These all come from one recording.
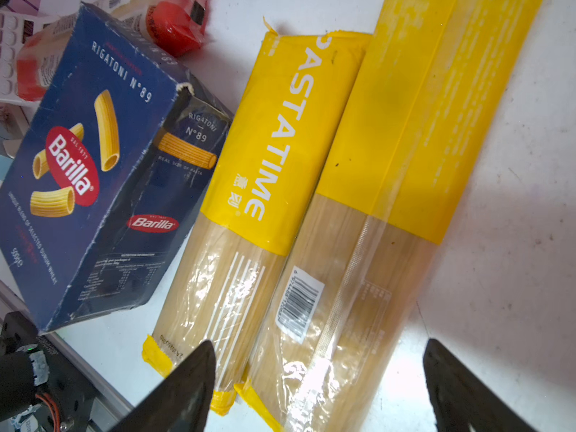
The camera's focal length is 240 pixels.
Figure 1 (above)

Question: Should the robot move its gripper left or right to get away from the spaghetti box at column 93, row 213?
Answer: right

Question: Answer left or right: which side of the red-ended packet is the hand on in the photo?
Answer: right

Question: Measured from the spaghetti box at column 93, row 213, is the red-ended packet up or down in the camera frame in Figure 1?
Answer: up

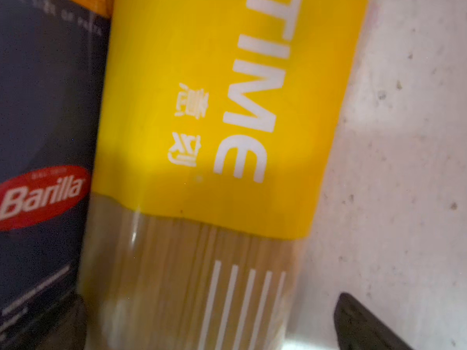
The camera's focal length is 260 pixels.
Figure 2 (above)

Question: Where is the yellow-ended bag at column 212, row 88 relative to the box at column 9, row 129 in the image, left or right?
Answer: right

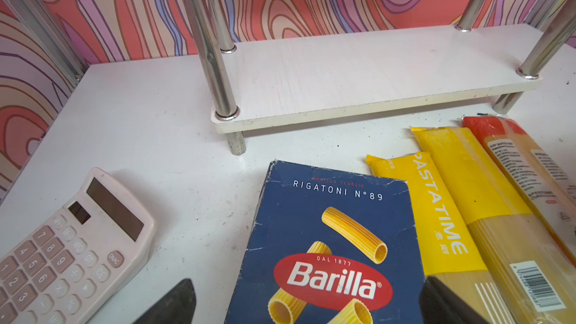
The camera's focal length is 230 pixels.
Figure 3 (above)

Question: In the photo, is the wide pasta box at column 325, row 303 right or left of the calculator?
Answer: right

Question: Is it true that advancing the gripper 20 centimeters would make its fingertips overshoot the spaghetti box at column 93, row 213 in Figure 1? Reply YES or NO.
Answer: YES

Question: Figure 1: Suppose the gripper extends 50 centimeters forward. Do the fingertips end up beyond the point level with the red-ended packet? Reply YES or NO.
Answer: YES

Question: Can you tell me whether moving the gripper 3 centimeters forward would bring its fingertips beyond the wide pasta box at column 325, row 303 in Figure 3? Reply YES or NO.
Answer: NO

